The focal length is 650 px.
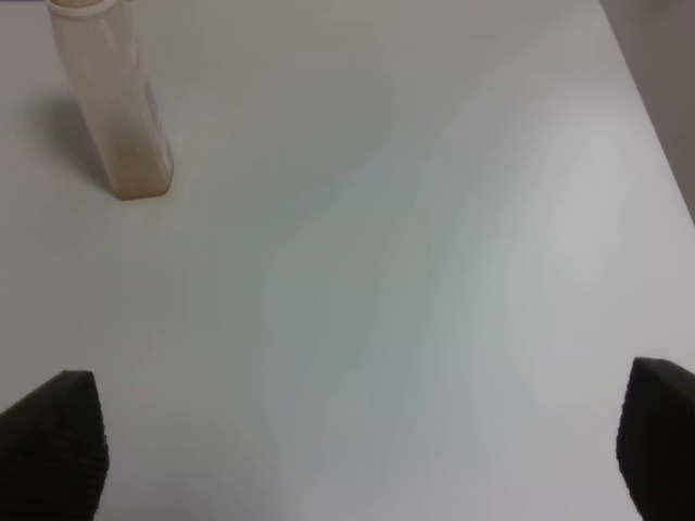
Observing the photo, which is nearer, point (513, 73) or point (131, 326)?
point (131, 326)

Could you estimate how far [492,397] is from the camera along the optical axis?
0.367m

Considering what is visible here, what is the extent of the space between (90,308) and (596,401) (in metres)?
0.300

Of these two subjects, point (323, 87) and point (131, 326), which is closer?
point (131, 326)

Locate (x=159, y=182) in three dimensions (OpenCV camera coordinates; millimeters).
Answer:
(-128, -56, 453)

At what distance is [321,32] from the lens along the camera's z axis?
58.9 centimetres

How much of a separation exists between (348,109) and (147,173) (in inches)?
6.64

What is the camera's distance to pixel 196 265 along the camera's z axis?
422mm

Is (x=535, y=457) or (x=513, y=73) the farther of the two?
(x=513, y=73)

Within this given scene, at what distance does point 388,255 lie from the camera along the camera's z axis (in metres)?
0.430

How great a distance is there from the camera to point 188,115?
0.514 meters

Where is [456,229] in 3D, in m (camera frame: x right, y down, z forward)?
(0.076, -0.024, 0.445)

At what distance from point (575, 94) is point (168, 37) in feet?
1.148

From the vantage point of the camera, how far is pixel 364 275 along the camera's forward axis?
16.51 inches

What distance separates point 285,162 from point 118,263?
140 mm

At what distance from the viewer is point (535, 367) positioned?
0.380 metres

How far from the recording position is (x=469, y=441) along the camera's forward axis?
13.81 inches

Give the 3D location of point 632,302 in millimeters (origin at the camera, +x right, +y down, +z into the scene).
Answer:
(178, 23, 410)

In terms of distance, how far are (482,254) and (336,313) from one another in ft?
0.354

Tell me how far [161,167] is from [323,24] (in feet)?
0.780

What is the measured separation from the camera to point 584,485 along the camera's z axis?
33.7 cm
